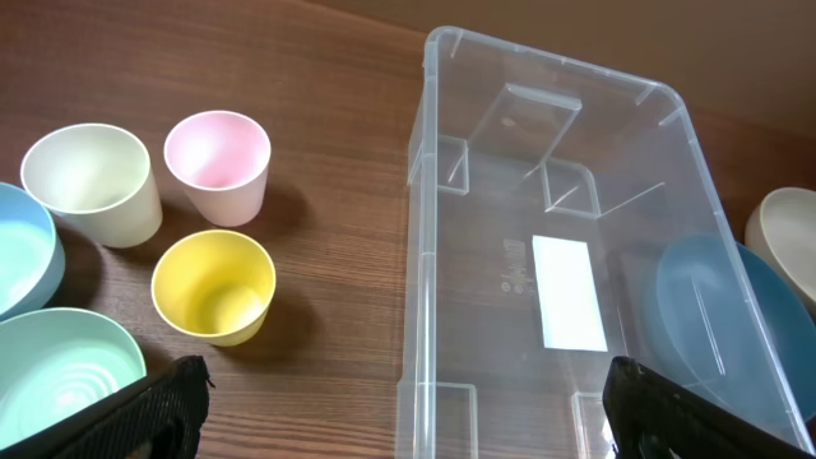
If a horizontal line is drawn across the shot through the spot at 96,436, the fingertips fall above it.
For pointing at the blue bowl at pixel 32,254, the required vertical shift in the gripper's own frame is down.
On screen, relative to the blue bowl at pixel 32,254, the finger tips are lower.
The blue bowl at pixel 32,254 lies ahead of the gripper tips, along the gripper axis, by 0.211 metres.
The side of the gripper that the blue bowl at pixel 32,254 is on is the left.
